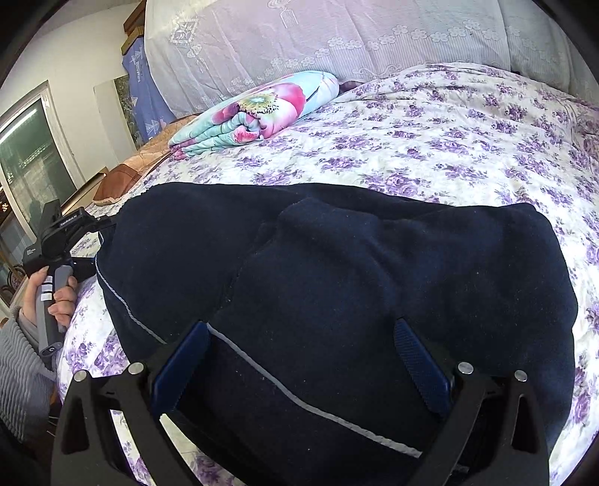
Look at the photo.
Prompt: What's the camera depth reading for the pants at (337, 261)? (in meters) Reply in plain English.
Response: 0.131 m.

Prompt: what is distance between the spot at pixel (321, 364) and the rolled floral quilt at (258, 111)
(in meters) Reply in plain English.
Response: It's about 0.472 m.

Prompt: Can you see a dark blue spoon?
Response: No

